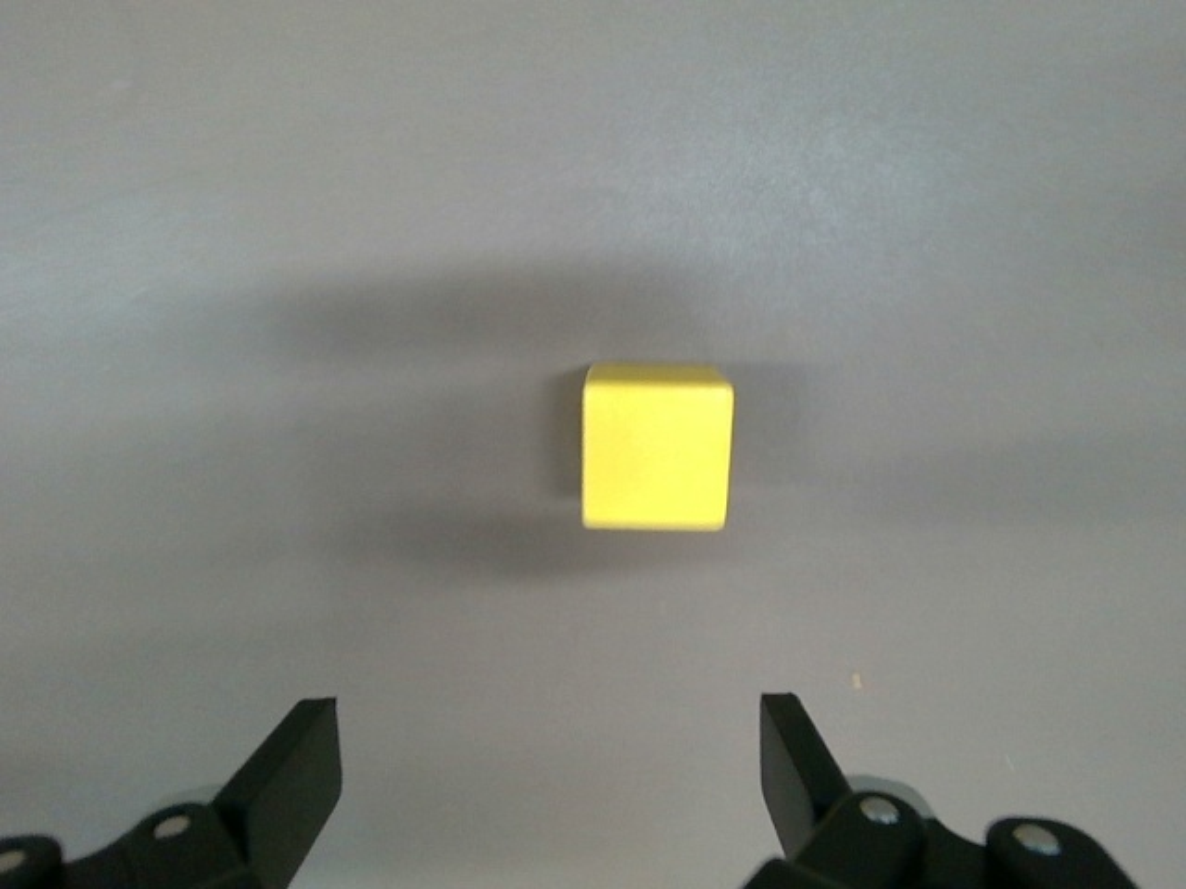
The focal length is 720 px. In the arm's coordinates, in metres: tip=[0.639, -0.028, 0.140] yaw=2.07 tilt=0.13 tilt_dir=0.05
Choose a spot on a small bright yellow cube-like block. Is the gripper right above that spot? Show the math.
Small bright yellow cube-like block: pixel (656, 417)
Spot straight below the gripper: (587, 514)
Error right in the picture: about 0.026 m
Error up in the picture: about 0.051 m
Picture right, in the arm's axes = (cos(yaw), sin(yaw)) = (cos(2.07), sin(2.07)) = (-0.479, 0.878)
Picture up, in the arm's axes = (-sin(yaw), cos(yaw)) = (-0.878, -0.479)
Move = error right * picture right + error up * picture up = 0.026 * (-0.479, 0.878) + 0.051 * (-0.878, -0.479) = (-0.057, -0.002) m
Target = tip + move = (0.639, -0.028) + (-0.057, -0.002) = (0.582, -0.030) m
Distance to move = sqrt((-0.057)^2 + (-0.002)^2) = 0.057 m
Lined up (within 0.02 m)? 0.057 >= 0.02, so no
